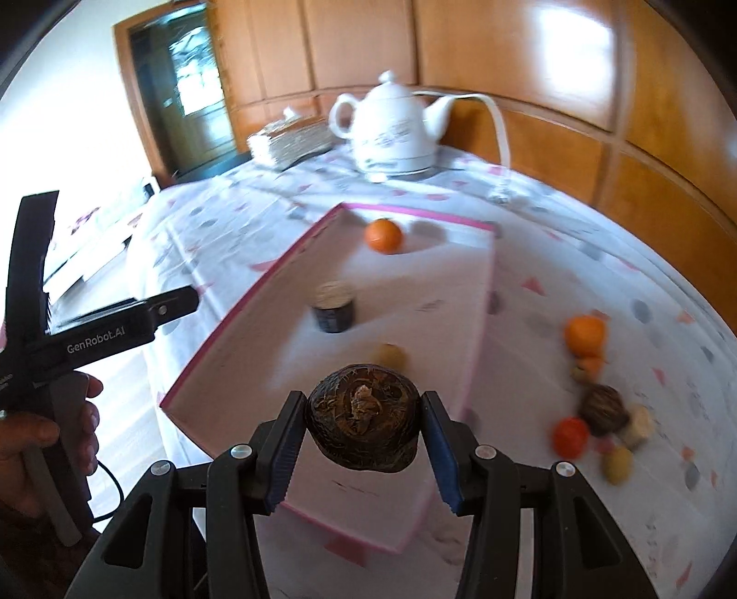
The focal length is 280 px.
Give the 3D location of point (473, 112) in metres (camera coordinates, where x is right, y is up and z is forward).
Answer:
(0.199, 0.374, 0.376)

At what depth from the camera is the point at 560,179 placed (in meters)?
0.33

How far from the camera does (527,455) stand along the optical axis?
152mm

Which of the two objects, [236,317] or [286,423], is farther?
[236,317]

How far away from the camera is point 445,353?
207mm

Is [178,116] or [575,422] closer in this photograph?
[575,422]

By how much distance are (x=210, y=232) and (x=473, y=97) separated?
510 mm

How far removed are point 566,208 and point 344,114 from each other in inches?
22.87

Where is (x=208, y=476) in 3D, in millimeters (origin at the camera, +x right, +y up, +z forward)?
(-41, -41, 59)

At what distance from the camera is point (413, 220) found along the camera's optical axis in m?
0.30

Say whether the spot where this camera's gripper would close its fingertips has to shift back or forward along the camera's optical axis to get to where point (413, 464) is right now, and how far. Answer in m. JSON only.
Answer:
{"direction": "forward", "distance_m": 0.027}

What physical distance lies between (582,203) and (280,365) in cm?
47.7

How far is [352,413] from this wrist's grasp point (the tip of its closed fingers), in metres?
0.03

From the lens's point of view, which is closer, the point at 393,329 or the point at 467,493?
the point at 467,493

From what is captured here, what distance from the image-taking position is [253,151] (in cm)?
57.1

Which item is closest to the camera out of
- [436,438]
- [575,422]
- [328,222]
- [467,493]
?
[467,493]

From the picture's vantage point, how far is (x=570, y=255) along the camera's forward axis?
260 mm

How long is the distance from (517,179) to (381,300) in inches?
13.76

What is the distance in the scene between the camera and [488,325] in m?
0.22

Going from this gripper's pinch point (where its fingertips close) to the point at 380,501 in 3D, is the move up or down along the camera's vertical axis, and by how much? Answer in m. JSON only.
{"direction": "down", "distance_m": 0.070}

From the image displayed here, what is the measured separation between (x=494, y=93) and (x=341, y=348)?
479 mm

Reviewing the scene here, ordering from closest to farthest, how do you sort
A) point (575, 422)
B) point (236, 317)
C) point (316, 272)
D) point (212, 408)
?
point (575, 422) → point (212, 408) → point (236, 317) → point (316, 272)

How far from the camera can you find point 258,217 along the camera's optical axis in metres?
0.40

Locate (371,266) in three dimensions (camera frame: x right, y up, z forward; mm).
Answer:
(9, 55, 282)

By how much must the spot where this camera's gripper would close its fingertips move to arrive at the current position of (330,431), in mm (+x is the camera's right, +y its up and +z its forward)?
(-13, -4, -31)

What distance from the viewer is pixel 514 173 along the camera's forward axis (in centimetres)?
37.9

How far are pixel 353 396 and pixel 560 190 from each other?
1.559 feet
